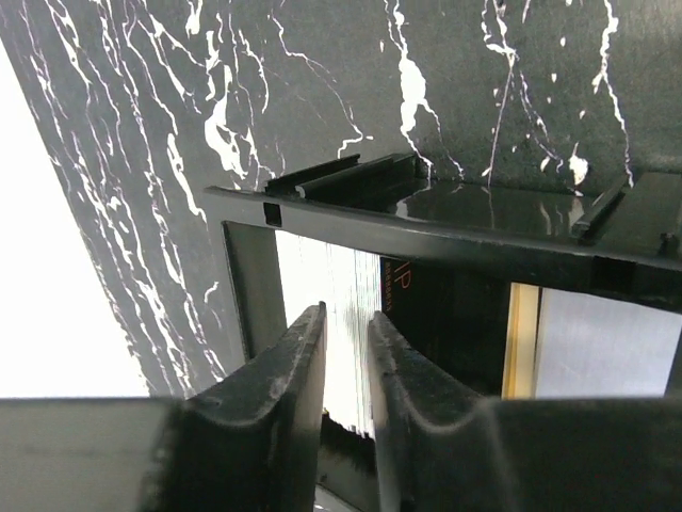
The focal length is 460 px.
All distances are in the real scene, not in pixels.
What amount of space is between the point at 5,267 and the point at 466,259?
47.9 centimetres

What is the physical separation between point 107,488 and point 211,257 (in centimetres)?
29.1

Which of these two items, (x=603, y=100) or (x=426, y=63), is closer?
(x=603, y=100)

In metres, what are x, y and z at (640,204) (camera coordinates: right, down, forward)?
(0.072, -0.012, 0.108)

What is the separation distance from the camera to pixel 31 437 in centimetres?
3.2

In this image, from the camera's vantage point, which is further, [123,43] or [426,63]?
[123,43]

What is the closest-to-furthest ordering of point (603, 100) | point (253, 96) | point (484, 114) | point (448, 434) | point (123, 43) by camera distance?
point (448, 434) < point (603, 100) < point (484, 114) < point (253, 96) < point (123, 43)

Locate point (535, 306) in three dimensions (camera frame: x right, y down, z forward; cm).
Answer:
(5.8, 1.5, 13.4)

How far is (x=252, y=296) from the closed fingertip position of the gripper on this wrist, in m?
0.04

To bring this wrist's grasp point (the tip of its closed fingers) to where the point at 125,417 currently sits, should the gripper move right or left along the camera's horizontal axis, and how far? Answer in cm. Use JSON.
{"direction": "left", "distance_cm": 1.7}

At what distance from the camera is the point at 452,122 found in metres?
0.17

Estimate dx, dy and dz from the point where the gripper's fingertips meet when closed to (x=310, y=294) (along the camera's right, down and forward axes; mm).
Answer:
(-12, -6, 10)

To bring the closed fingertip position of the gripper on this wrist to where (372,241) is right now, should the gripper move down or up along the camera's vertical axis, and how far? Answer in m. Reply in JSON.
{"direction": "up", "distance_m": 0.023}

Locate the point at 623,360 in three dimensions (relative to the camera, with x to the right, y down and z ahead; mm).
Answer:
(78, 29, 124)

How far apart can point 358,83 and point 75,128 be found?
0.29m

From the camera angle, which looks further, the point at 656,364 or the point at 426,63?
the point at 426,63

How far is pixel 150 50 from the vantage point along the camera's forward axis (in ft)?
0.91

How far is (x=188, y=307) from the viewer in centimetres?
35.7

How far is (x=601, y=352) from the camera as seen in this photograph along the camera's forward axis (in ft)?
0.42

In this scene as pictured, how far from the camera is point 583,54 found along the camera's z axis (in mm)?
140

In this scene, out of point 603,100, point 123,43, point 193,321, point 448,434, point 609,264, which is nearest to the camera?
point 448,434

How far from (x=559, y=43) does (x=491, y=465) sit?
0.493 ft

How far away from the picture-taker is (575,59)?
141 millimetres

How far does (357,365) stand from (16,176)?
0.44 meters

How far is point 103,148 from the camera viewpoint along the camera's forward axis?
357mm

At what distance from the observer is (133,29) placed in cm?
28.1

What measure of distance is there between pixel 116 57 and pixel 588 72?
28.5cm
